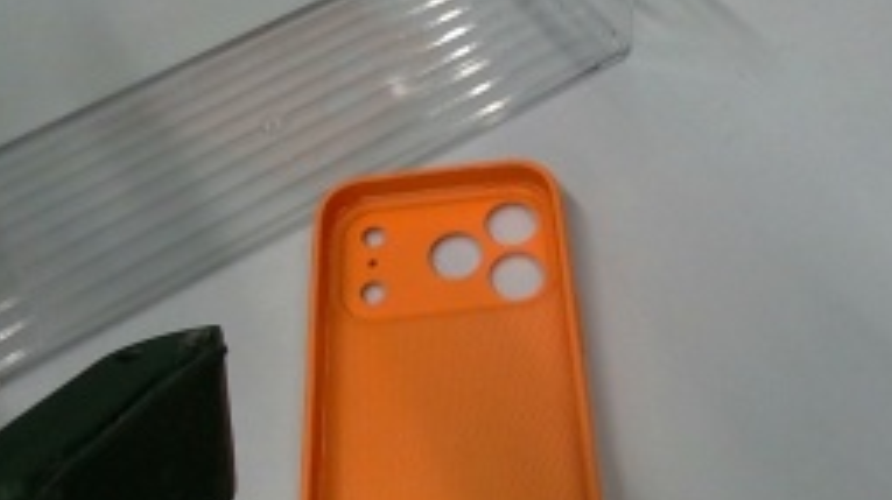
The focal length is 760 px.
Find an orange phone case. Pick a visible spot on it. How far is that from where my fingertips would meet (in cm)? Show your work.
Where the fingertips would meet: at (584, 338), depth: about 11.2 cm
Orange phone case: at (459, 452), depth: about 20.5 cm
Forward = object depth - fingertip depth = 20.5 - 11.2 = 9.3 cm
Right of the fingertips: about -2.6 cm
Down from the fingertips: about 3.6 cm
Distance = sqrt(forward^2 + right^2 + down^2) = sqrt(9.3^2 + (-2.6)^2 + 3.6^2) = 10.3 cm
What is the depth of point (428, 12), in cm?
29.6
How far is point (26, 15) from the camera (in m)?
0.322
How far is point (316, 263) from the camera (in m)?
0.233
